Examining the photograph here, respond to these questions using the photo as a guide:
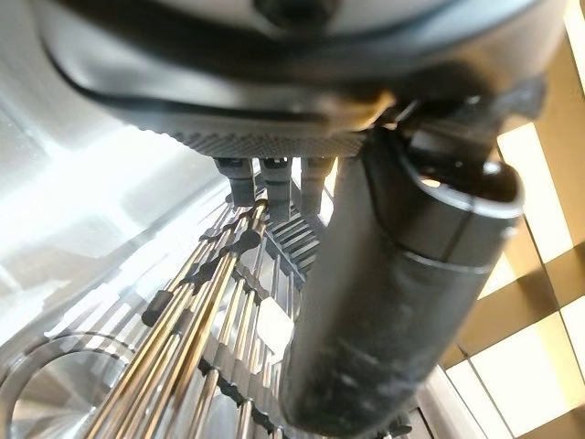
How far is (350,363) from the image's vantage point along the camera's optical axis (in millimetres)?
65

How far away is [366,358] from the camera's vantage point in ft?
0.208

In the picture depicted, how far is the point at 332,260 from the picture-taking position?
63 mm

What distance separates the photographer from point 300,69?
1.80 inches

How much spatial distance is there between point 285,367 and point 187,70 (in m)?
0.081

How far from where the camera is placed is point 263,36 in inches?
1.66

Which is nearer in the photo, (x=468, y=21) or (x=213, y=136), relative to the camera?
(x=468, y=21)

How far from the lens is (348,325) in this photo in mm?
62

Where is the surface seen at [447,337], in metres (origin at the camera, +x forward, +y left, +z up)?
(0.062, -0.031, -0.023)

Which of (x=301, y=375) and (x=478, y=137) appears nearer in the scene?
(x=478, y=137)

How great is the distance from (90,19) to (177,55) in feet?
0.041

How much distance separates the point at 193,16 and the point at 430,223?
0.162ft

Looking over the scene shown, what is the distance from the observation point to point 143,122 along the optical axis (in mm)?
62

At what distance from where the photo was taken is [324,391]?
72 mm

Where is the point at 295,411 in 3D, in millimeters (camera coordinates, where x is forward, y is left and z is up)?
(80, 3, -52)

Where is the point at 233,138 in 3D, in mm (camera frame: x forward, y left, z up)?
(72, 19, 24)

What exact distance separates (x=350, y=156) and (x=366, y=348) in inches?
1.86

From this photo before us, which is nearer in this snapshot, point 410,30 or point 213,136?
point 410,30

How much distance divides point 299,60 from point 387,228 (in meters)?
0.032

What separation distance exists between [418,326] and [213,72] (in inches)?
2.44

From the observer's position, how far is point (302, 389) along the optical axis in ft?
0.252
